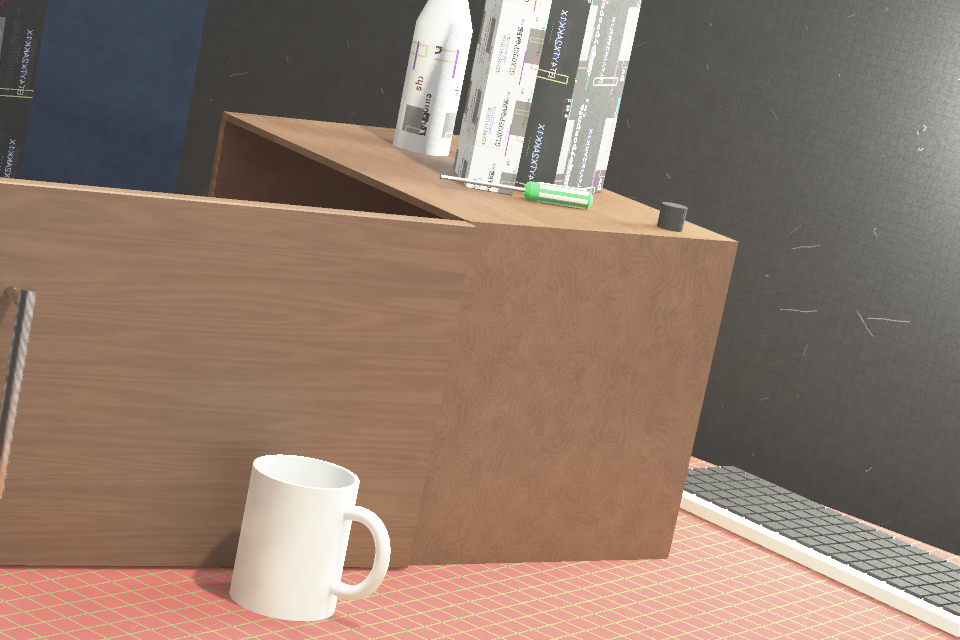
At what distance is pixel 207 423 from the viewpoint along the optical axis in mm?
1649

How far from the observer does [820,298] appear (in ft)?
7.445

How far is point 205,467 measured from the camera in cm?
165.8

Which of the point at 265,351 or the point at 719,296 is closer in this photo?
the point at 265,351

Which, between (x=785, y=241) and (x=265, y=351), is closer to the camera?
(x=265, y=351)

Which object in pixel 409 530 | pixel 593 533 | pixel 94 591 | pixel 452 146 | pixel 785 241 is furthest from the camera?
pixel 785 241

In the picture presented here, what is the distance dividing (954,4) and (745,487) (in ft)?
1.550

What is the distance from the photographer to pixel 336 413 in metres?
1.698

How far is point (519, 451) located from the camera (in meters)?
1.808

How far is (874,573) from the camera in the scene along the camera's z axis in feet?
6.358

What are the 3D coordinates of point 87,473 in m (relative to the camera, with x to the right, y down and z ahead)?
(-0.261, 0.102, 1.614)

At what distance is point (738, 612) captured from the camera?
5.987ft

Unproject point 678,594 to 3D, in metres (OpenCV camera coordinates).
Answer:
(0.150, 0.208, 1.839)

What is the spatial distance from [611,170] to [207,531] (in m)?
0.849

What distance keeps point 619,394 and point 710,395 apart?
0.513m

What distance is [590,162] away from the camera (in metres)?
1.950

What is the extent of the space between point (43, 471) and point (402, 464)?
27.1 cm
